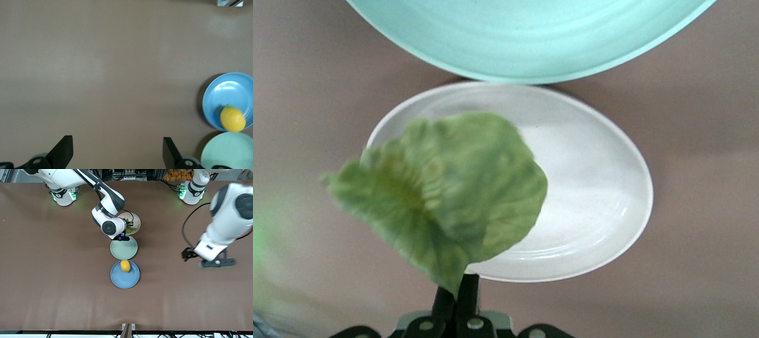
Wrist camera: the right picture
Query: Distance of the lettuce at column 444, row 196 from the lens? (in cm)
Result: 14.2 centimetres
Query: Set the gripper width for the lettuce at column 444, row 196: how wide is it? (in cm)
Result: 6.9 centimetres
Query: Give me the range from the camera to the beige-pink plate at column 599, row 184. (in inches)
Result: 10.2 inches
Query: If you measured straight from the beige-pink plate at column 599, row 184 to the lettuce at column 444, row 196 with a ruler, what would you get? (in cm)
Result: 15.1 centimetres
